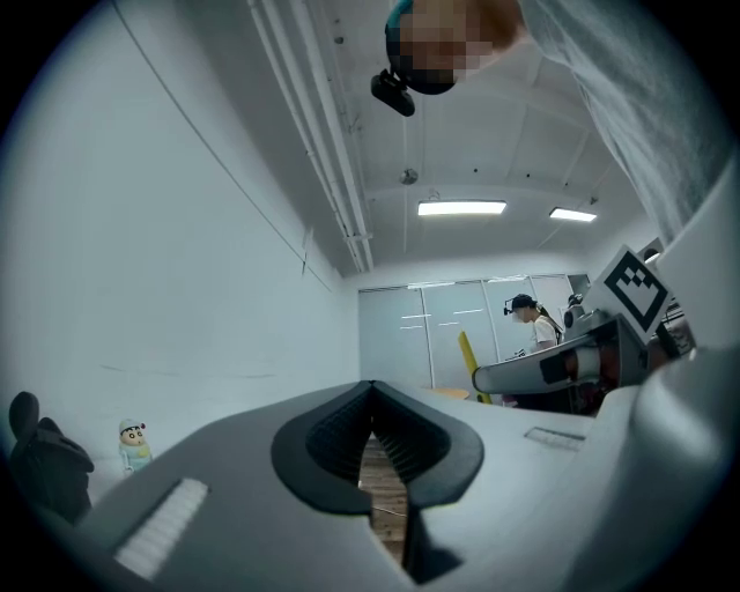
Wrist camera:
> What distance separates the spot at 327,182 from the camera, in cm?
150.5 cm
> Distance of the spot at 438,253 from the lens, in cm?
315.4 cm
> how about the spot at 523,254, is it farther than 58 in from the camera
Yes
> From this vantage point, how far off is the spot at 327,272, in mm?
2497 mm
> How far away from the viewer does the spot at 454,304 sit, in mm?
2759 mm
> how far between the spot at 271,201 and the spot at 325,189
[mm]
582 mm
